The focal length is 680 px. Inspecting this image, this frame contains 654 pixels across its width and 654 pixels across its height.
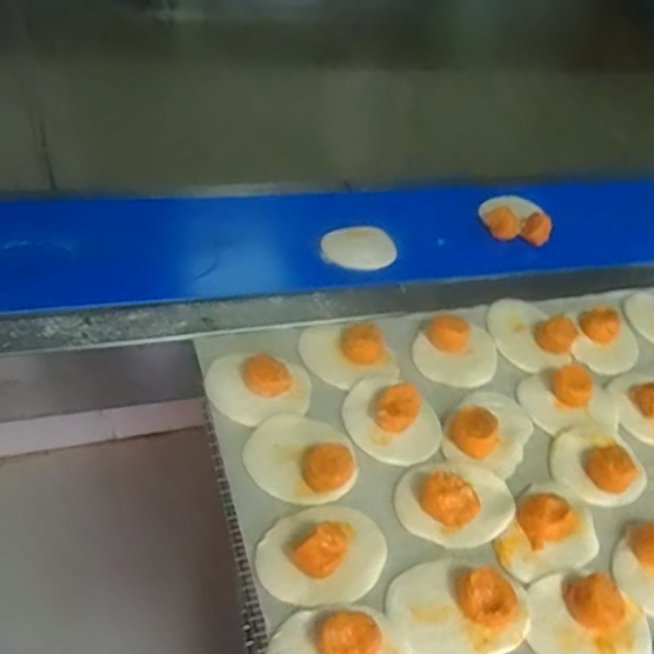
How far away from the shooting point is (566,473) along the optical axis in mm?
609

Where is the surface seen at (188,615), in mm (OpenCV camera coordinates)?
(-262, 549, 1264)

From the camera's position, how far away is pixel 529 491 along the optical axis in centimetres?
59.4

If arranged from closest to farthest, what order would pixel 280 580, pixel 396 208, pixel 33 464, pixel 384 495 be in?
pixel 280 580 < pixel 384 495 < pixel 396 208 < pixel 33 464

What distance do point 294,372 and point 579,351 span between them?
32.0cm

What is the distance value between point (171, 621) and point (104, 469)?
42.5cm

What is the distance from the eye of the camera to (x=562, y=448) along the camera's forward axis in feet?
2.06

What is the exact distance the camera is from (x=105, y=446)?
1617mm

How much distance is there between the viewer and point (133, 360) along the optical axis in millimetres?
750

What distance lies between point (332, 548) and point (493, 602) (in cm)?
13.0

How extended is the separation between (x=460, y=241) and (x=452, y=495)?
1.554 ft

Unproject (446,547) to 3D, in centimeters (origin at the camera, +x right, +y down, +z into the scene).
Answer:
(9.9, 18.4, 54.4)

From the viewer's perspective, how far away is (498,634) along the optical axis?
49.0 cm

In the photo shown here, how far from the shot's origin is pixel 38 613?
1.29m

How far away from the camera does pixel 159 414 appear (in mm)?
1634

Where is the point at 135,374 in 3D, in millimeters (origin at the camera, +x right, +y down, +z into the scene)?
(-209, 54, 761)

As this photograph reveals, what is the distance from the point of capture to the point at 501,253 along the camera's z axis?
94.2 centimetres

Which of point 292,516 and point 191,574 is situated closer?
point 292,516

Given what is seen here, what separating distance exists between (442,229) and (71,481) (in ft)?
3.45

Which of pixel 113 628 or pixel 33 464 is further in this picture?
pixel 33 464

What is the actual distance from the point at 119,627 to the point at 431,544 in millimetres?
950

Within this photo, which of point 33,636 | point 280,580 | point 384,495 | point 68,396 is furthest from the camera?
point 33,636

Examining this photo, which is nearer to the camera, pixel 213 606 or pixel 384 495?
pixel 384 495
